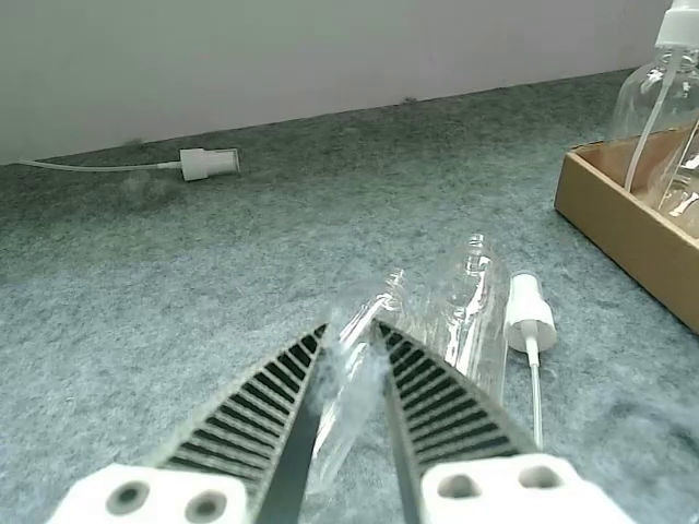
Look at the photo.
I'd like the distance from the camera to pixel [18, 60]. (in cm)
=> 35.6
Compute the depth of pixel [134, 180] in camera coordinates. (in cm)
=> 36.9
How much extra depth does pixel [415, 126] have over pixel [628, 473]? (in cm)
=> 23.0
the depth at pixel [542, 130]? (in cm)
=> 41.3
Tell me the distance between the camera and pixel [103, 25]. (in cm)
=> 35.8
